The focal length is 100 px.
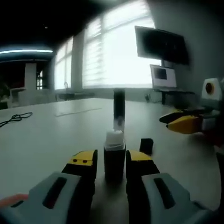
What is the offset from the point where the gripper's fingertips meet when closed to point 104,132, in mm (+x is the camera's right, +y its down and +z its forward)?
(-12, 12, 149)

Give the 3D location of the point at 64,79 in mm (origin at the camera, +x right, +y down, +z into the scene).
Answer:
(-1470, -991, 2718)

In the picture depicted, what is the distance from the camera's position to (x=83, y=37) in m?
1.912

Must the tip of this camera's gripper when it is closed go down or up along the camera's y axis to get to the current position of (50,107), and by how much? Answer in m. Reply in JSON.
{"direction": "up", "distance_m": 0.075}

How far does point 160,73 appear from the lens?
86.9cm

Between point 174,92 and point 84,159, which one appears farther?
point 174,92

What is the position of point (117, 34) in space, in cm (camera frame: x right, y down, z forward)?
(11.5, -134.9, 133.6)

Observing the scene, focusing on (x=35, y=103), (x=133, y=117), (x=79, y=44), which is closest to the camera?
(x=133, y=117)

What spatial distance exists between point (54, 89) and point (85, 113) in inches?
147.00

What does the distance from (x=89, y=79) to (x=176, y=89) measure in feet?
5.550

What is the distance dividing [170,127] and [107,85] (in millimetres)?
1641

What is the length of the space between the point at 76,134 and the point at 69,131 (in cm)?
3.4

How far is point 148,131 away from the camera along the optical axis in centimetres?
28.5

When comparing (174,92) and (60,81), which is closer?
(174,92)

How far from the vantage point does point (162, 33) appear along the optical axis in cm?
67.8

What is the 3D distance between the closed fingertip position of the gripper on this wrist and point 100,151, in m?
0.069

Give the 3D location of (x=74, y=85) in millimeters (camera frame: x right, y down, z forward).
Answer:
(-984, -703, 2403)

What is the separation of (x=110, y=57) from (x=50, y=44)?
2.994 m

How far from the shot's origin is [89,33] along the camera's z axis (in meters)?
1.763

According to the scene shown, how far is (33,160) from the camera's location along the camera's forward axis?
0.393ft

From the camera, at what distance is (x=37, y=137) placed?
0.205m

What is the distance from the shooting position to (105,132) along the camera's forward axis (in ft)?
0.894

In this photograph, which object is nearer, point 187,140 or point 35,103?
point 187,140

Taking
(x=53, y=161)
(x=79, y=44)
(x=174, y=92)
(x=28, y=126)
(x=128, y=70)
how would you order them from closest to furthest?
(x=53, y=161)
(x=28, y=126)
(x=174, y=92)
(x=128, y=70)
(x=79, y=44)

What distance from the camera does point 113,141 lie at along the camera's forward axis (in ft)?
0.325

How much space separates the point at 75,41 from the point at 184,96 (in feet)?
9.482

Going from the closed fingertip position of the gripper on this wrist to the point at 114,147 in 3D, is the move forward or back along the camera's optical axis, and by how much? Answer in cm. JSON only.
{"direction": "back", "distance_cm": 2.7}
